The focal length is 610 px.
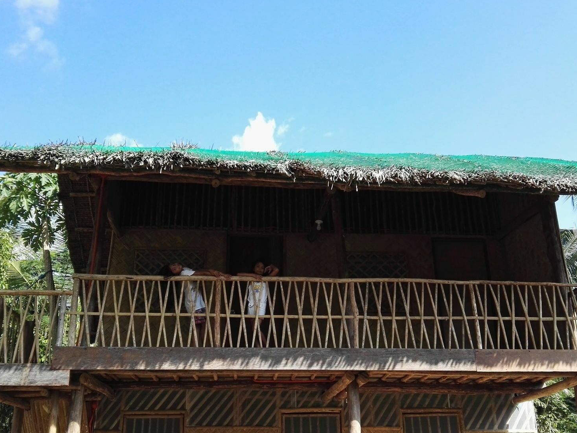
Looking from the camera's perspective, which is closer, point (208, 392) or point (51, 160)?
point (51, 160)

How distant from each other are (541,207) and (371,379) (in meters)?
2.99

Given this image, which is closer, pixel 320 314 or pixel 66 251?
pixel 320 314

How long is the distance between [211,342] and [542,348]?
146 inches

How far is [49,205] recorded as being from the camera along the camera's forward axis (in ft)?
38.8

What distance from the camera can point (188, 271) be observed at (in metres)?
7.03

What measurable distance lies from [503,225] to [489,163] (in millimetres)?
1743

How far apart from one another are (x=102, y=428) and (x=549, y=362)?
18.1 ft

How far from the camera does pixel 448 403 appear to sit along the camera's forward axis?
856cm

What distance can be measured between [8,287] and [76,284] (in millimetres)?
7686

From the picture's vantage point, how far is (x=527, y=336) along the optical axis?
673 centimetres

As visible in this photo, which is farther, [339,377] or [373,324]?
[373,324]

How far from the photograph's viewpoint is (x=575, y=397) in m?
7.06

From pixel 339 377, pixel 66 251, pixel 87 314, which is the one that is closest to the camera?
pixel 87 314

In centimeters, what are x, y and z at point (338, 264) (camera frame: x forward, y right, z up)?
(712, 58, -56)

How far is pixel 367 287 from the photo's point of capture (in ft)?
21.3

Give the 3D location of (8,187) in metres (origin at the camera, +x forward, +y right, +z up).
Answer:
(12.39, -5.85, 0.61)

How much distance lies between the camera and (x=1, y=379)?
5.99 meters

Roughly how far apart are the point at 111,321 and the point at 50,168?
106 inches

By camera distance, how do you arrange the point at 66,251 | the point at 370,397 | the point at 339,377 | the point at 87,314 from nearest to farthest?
the point at 87,314, the point at 339,377, the point at 370,397, the point at 66,251

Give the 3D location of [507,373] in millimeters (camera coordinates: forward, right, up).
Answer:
(6707, 2389, -1716)

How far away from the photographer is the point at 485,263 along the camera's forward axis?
29.7 ft

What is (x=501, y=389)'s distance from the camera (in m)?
8.11
